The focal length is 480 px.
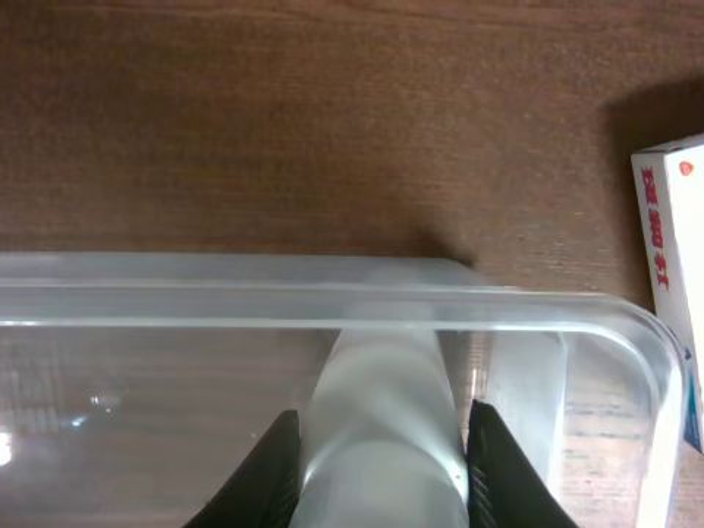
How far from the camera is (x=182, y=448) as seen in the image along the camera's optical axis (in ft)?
0.652

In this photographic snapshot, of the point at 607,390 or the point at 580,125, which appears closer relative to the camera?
the point at 580,125

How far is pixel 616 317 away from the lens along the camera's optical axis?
0.297ft

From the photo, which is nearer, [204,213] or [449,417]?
[449,417]

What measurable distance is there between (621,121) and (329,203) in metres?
0.116

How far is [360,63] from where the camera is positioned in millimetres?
173

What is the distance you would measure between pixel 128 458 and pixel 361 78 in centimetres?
17.9

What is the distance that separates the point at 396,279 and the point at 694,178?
108mm

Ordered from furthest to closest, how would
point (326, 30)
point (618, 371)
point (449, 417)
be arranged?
1. point (618, 371)
2. point (326, 30)
3. point (449, 417)

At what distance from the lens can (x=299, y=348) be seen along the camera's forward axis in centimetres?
19.1

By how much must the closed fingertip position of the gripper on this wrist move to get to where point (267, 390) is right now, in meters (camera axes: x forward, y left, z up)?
(0.100, 0.036, -0.017)

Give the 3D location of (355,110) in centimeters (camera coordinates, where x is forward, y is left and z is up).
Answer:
(17.5, -0.1, 5.7)

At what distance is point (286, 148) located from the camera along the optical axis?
17.7 cm

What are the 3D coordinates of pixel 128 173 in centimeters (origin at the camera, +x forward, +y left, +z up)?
(17.7, 8.3, 3.4)

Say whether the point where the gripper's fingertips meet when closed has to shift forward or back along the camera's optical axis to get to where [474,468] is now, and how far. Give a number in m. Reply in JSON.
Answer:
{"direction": "back", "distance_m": 0.020}

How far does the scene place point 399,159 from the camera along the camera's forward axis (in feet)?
0.588

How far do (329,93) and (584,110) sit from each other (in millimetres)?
97

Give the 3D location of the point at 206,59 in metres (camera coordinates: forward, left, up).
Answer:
(0.171, 0.052, 0.074)

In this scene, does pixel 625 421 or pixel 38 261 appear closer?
pixel 38 261

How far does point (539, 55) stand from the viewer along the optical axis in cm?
17.4

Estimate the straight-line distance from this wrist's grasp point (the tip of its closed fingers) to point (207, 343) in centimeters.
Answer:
11.2

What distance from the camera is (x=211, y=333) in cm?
18.9

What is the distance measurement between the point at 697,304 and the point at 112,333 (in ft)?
0.722

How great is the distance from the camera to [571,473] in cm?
20.7

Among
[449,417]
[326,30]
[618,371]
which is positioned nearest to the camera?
[449,417]

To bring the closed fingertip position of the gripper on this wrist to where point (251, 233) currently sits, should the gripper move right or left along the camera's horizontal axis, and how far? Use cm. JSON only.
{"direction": "left", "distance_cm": 4.0}

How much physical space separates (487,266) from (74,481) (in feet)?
0.635
